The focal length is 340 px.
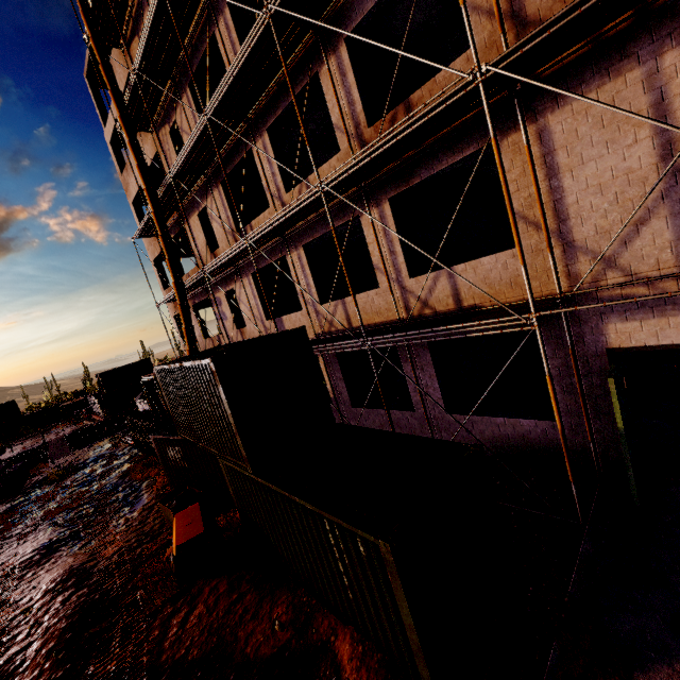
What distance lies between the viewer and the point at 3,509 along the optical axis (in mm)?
18375

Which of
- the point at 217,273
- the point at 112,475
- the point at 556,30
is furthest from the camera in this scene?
the point at 112,475

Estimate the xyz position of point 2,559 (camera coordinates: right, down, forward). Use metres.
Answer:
(-12.57, 8.18, 12.67)

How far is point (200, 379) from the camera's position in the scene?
8.08m

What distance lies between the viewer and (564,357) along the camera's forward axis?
283 inches

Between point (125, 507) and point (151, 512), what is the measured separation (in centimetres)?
235

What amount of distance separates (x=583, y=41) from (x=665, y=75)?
137cm

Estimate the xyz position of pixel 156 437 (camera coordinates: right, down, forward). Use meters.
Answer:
(-7.05, 3.74, 13.09)

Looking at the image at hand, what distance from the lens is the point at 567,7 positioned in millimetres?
4344

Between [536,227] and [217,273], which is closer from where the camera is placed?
[536,227]

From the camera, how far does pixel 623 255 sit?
19.8ft

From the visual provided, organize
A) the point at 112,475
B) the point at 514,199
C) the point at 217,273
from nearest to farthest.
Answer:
the point at 514,199 < the point at 217,273 < the point at 112,475

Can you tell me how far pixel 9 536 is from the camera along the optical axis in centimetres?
1486

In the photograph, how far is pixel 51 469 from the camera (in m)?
23.4

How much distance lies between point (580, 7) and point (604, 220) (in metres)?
3.20

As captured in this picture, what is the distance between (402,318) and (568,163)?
5.10m

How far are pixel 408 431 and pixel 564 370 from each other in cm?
518

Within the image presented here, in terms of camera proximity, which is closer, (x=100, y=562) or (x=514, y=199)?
(x=514, y=199)

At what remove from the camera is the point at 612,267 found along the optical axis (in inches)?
243

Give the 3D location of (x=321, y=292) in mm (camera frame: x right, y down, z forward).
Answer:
(-678, -1724, 12398)

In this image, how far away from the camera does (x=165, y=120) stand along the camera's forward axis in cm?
1630

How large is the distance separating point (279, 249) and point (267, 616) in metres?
11.0

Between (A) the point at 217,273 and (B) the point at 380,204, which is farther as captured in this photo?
(A) the point at 217,273
